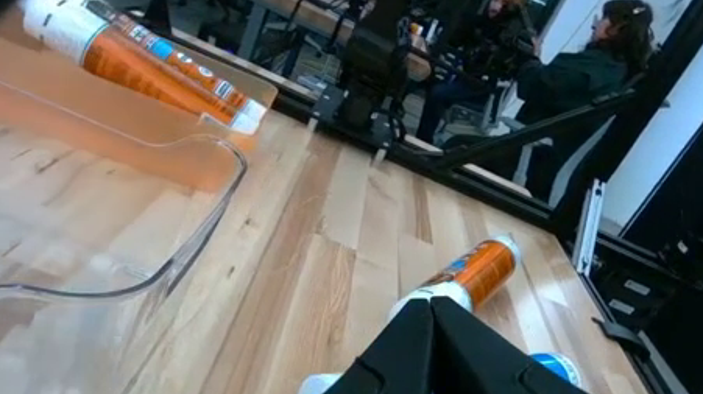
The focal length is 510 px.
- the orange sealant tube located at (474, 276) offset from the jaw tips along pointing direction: 0.31 meters.
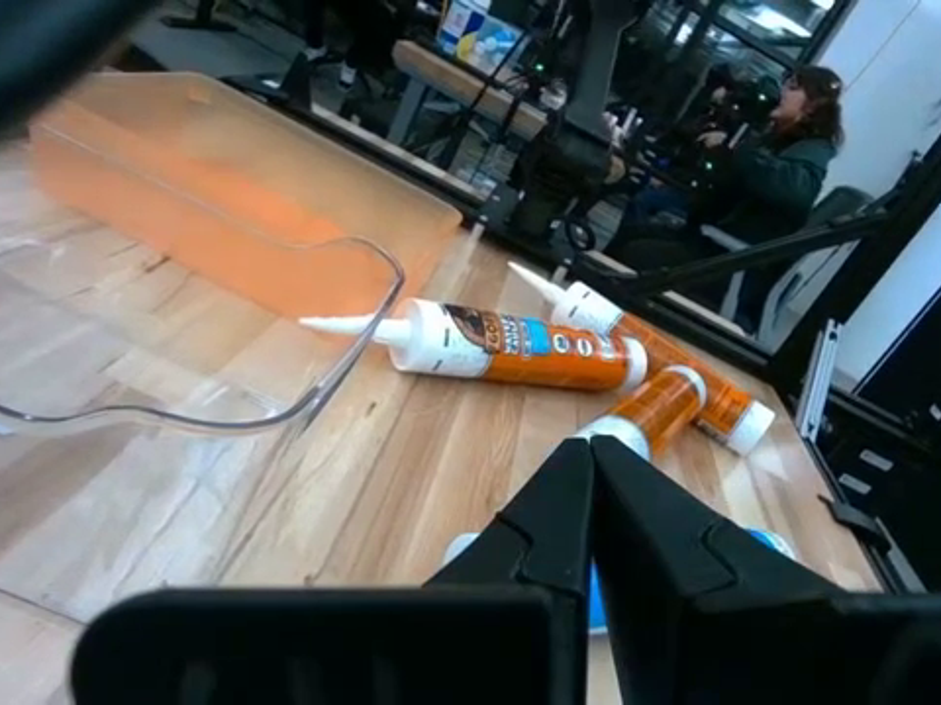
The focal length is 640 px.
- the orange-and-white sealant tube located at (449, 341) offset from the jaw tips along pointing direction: 0.31 meters.
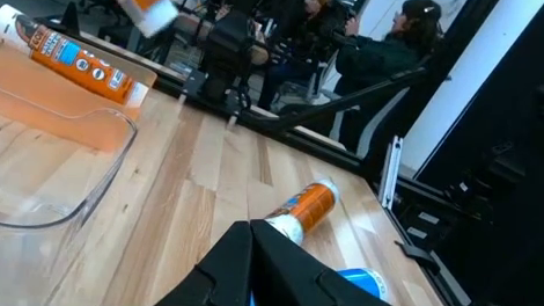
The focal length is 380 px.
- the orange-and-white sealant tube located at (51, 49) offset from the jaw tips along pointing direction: 0.36 meters.
